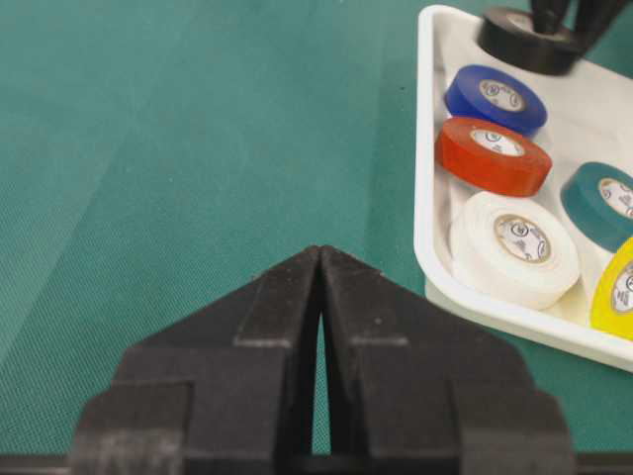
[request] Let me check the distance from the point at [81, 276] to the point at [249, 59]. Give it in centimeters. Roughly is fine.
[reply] Looks like 21 centimeters.
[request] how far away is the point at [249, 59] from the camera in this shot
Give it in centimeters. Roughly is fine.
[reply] Its depth is about 43 centimeters.
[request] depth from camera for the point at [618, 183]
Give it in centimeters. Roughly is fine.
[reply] 40 centimeters, roughly.
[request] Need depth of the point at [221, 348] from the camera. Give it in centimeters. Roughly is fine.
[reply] Depth: 7 centimeters.
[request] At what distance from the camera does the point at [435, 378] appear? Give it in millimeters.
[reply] The depth is 63 millimeters.
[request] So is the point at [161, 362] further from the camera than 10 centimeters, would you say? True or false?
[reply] False
